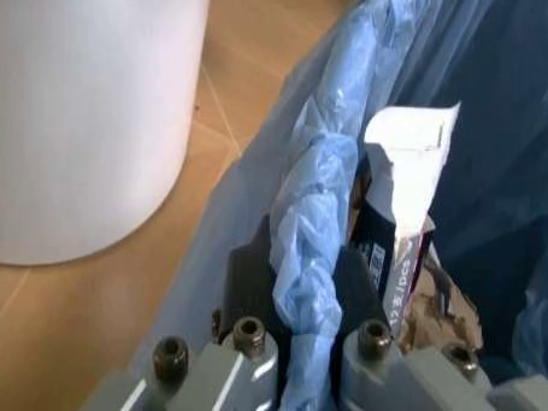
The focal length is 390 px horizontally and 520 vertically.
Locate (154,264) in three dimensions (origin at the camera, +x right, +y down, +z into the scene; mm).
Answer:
(-138, 51, 447)

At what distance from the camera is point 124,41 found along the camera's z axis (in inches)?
11.48

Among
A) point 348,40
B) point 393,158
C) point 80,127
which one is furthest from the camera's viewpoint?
point 80,127

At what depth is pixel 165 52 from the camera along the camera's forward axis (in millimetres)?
332

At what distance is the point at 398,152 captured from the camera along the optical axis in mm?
161

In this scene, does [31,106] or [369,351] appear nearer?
[369,351]

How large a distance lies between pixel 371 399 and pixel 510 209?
0.178 metres

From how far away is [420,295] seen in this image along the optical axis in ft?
0.760

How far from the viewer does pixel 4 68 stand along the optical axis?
25.8cm

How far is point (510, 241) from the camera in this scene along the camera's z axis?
0.229 m

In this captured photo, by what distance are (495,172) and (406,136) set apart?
8.9cm

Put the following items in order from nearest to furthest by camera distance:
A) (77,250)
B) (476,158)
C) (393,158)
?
(393,158)
(476,158)
(77,250)

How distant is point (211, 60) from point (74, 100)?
1.164 feet

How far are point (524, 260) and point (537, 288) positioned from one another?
14 millimetres

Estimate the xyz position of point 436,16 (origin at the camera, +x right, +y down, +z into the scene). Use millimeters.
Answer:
(67, -58, 168)

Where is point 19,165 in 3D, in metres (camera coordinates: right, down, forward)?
(-0.209, -0.025, 0.314)

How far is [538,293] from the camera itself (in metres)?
0.227

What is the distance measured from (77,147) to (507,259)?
0.323 m

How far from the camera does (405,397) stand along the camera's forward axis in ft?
0.257

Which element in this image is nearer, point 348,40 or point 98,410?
point 98,410

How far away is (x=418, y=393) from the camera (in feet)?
0.246

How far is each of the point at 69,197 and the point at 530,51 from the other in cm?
35.3

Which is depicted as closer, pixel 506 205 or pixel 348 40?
pixel 348 40
